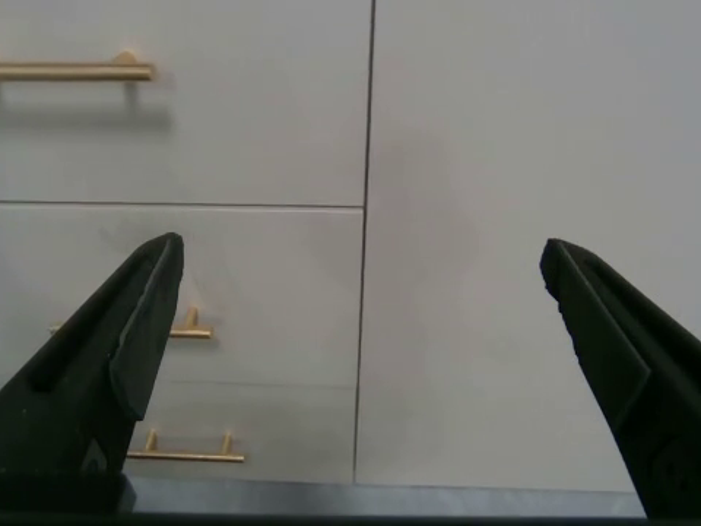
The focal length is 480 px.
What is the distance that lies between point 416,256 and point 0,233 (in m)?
0.308

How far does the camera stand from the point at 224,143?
0.290 meters

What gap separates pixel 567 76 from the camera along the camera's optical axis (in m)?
0.260

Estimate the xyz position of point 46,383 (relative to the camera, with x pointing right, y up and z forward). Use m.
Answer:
(-0.050, -0.020, 0.075)

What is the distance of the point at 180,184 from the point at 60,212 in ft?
0.312

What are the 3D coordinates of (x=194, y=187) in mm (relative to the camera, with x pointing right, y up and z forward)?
(-104, 50, 312)

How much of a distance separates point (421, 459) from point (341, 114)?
0.445 metres

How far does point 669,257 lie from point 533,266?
0.099 m

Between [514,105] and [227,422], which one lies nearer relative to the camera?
[514,105]

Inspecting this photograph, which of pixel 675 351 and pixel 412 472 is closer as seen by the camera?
pixel 675 351

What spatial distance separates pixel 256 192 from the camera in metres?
0.315

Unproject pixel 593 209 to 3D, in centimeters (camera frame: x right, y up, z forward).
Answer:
(16.3, 3.6, 32.8)

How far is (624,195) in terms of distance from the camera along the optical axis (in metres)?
0.319

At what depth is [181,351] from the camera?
0.433m

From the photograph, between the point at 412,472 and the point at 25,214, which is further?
the point at 412,472

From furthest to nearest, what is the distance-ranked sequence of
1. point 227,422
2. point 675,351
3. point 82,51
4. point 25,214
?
point 227,422
point 25,214
point 82,51
point 675,351

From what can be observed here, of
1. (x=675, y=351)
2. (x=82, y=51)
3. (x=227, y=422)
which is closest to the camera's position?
(x=675, y=351)

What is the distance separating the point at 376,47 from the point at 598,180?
0.551 ft

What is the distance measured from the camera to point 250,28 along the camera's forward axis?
24.3 centimetres

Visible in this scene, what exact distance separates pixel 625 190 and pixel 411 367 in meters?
0.231

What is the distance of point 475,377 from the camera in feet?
1.508

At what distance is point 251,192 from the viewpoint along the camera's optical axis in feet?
1.033

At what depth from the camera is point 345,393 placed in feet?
1.561
